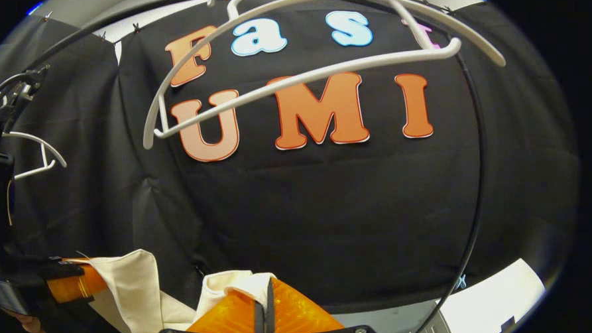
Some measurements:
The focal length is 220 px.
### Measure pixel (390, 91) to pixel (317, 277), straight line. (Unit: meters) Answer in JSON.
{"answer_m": 1.067}

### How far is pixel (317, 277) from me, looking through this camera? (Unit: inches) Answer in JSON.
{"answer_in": 38.1}

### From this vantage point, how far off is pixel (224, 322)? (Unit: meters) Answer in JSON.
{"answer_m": 0.074}

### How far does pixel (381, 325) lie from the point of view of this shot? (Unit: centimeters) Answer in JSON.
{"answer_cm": 84.5}

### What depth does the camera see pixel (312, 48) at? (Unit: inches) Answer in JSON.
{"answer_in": 31.3}

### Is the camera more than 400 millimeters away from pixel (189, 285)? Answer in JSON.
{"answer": true}

